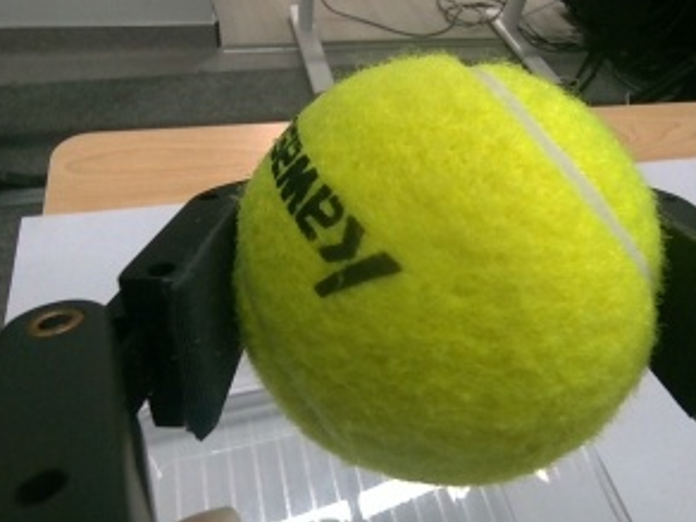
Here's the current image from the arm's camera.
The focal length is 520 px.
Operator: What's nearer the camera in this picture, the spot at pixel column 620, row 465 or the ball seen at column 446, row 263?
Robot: The ball seen at column 446, row 263
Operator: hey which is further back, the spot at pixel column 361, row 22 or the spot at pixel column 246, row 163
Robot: The spot at pixel column 361, row 22
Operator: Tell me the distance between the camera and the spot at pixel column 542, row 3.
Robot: About 2.200 metres
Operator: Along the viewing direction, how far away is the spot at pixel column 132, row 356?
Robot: About 0.078 metres
